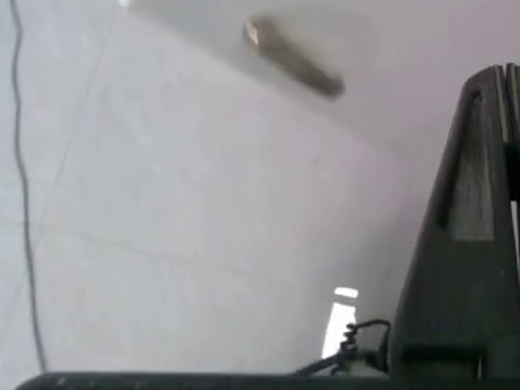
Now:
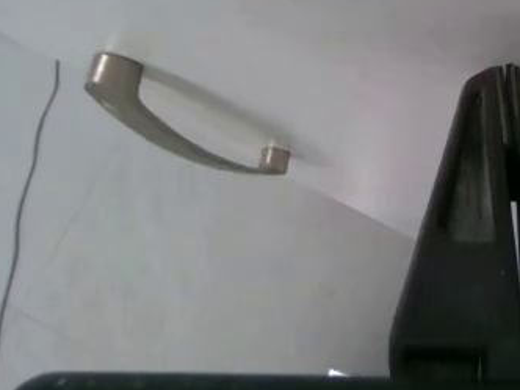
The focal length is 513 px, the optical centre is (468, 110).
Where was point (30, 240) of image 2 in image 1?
[34, 166]
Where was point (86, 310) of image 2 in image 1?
[103, 215]
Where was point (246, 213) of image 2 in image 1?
[230, 109]
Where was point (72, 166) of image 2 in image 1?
[57, 96]
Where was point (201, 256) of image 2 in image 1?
[197, 152]
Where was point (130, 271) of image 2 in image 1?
[135, 176]
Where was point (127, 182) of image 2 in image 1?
[113, 101]
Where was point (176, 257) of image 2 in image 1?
[174, 157]
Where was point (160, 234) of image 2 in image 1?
[155, 140]
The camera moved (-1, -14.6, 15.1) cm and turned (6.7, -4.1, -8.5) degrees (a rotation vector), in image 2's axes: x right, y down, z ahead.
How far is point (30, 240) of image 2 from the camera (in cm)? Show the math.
Match in image 1: (34, 166)
Lens distortion: small
Corrected for the turn = (34, 166) rotated by (-6.7, 4.1, 8.5) degrees = (81, 163)
Parallax in y = 163 - 240 = -77 px
Pixels from centre = 163 - 110 = 53 px
Depth = (focal length * move down - pixels from centre * move ahead) / parallax = (513 * (-14.6) - 53 * 15.1) / (-77) = (-7489.8 - 800.3) / (-77) = -8290.1 / (-77) = 107.7 cm
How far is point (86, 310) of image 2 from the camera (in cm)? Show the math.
Match in image 1: (103, 215)
Lens distortion: small
Corrected for the turn = (103, 215) rotated by (-6.7, 4.1, 8.5) degrees = (132, 220)
Parallax in y = 220 - 310 = -90 px
Pixels from centre = 220 - 110 = 110 px
Depth = (focal length * move down - pixels from centre * move ahead) / parallax = (513 * (-14.6) - 110 * 15.1) / (-90) = (-7489.8 - 1661) / (-90) = -9150.8 / (-90) = 101.7 cm
